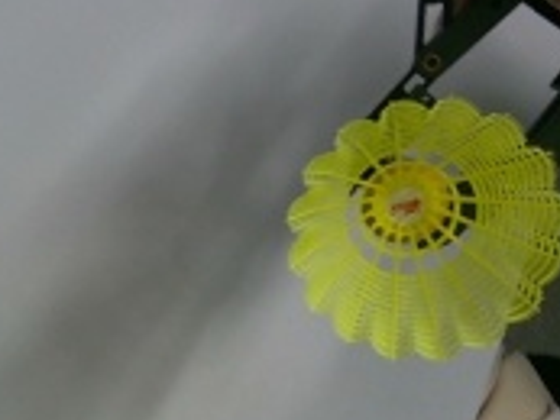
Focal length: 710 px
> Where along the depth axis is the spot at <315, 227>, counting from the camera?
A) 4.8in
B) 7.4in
B
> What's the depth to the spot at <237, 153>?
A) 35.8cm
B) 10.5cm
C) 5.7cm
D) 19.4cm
A
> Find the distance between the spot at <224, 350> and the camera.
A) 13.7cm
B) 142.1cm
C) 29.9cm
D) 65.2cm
C
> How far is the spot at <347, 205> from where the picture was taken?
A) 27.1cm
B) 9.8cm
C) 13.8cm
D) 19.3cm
D
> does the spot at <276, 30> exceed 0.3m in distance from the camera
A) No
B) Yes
B
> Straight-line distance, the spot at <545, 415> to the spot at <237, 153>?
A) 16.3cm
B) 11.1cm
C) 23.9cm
C
